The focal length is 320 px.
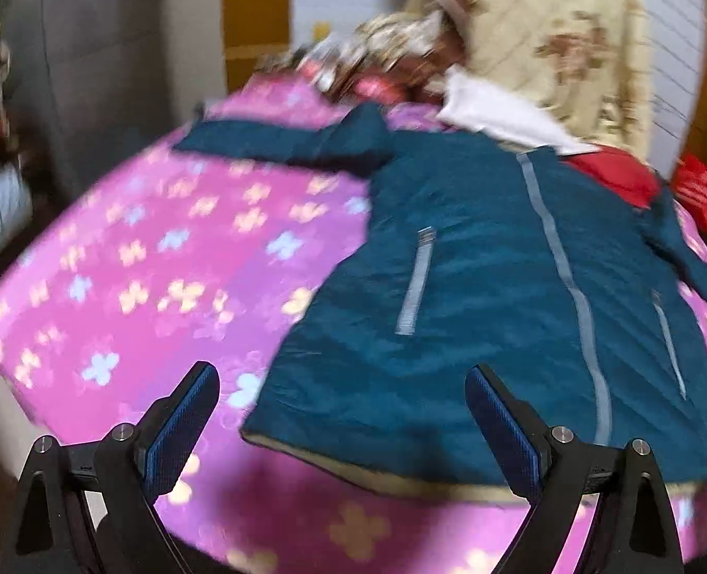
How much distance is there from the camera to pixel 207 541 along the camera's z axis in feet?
0.482

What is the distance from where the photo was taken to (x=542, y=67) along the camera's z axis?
28.96 inches

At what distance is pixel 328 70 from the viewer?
0.830 m

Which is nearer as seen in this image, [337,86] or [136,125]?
[337,86]

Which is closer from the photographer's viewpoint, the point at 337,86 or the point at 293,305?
the point at 293,305

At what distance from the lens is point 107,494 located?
0.041m

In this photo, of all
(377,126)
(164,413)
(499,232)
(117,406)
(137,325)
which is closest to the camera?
(164,413)

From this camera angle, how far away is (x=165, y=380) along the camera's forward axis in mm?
231

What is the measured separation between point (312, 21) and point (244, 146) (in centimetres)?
90.4

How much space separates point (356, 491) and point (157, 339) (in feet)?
0.712

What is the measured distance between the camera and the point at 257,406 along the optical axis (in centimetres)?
19.8

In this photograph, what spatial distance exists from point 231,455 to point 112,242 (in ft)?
1.105

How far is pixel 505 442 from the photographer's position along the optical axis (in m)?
0.077

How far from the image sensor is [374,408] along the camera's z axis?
199mm

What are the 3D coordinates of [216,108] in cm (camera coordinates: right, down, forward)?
(-33.8, -44.5, 65.6)

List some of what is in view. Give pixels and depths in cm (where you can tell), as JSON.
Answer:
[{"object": "white cloth", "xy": [497, 110], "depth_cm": 65.9}, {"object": "red garment", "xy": [617, 173]}, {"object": "cream floral quilt", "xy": [570, 32]}, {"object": "pink flowered bedspread", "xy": [149, 256], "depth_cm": 33.1}, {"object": "teal jacket", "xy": [477, 297], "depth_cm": 27.6}]

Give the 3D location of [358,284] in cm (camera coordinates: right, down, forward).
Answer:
(0.4, -0.2, 28.6)

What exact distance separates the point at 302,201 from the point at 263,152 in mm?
147
